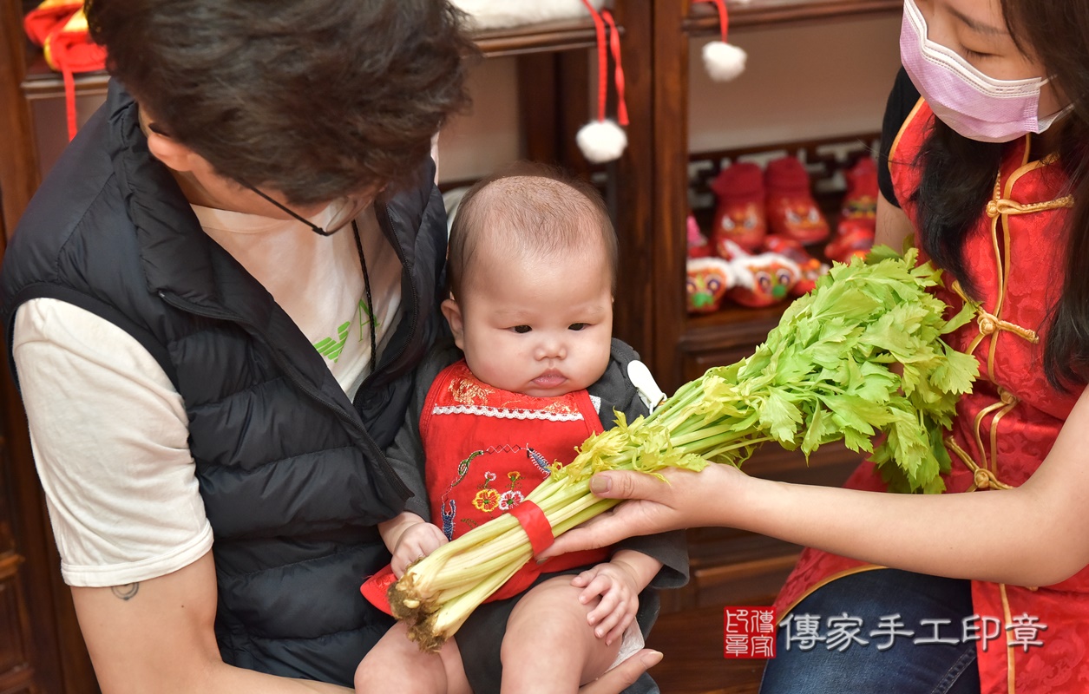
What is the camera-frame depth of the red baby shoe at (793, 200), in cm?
267.4
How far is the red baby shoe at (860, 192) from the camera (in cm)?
274.0
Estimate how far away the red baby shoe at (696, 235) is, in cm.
261.5
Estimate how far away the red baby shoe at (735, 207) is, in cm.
262.7
